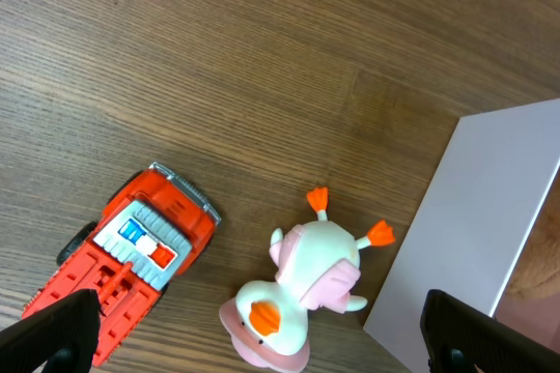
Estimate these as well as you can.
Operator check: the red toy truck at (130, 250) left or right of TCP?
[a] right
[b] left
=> b
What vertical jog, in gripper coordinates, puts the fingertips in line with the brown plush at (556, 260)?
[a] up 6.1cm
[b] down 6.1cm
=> b
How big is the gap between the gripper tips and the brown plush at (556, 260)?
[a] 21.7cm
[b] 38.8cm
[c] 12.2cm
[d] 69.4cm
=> a
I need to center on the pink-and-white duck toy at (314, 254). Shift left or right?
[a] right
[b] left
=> a
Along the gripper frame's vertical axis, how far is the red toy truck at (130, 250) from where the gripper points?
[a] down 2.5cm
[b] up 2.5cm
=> a
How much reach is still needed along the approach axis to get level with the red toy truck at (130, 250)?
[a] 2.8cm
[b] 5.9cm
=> b
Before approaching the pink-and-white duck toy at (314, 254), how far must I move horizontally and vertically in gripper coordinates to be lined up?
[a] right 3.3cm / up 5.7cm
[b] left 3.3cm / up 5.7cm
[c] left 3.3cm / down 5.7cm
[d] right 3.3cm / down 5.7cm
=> d
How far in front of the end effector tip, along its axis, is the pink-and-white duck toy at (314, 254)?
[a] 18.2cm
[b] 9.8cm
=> b
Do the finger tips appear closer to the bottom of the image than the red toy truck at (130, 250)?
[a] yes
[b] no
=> a
